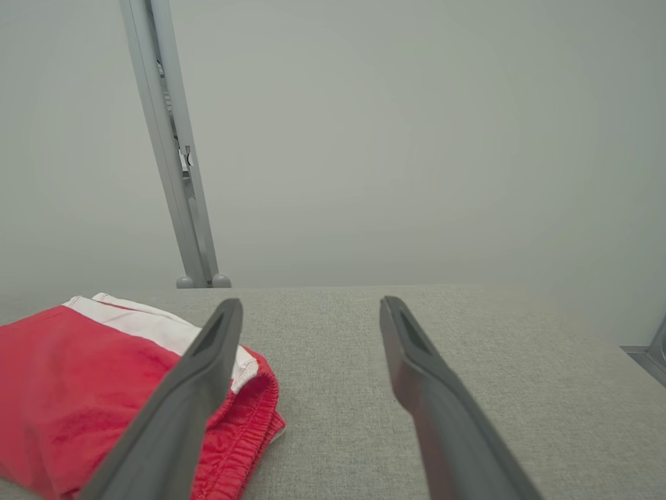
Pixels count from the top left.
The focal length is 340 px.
Q1. Is it the surface at (585, 92) or the surface at (308, 478) that's farther from the camera?
A1. The surface at (585, 92)

Q2. How far away does the surface at (525, 168) sit from the point where this was shot in inches?
A2. Around 24.5 inches

Q3. how far away is the surface at (513, 129) from the surface at (308, 478)
Report lengths in inches.
A3. Around 23.9 inches

Q4. Of the surface at (513, 129) and the surface at (256, 346), which is a longer way from the camera?
A4. The surface at (513, 129)

Q5. If I'm looking through this camera, how far away is the surface at (454, 86) in inches?
A5. Around 22.5 inches

Q6. Need depth of the surface at (378, 61) from the camera. Report lengths in inches.
A6. Around 22.0 inches

